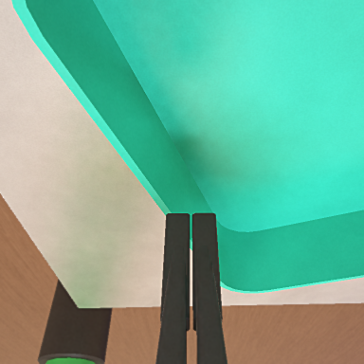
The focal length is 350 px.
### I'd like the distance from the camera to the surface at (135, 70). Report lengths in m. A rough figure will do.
0.16 metres

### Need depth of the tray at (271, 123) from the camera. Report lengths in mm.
181 millimetres

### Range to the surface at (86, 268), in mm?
316 millimetres

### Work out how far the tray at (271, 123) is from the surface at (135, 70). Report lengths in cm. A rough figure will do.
7 centimetres

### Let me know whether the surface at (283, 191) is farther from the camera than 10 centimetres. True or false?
True

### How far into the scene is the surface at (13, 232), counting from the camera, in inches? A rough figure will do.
57 inches

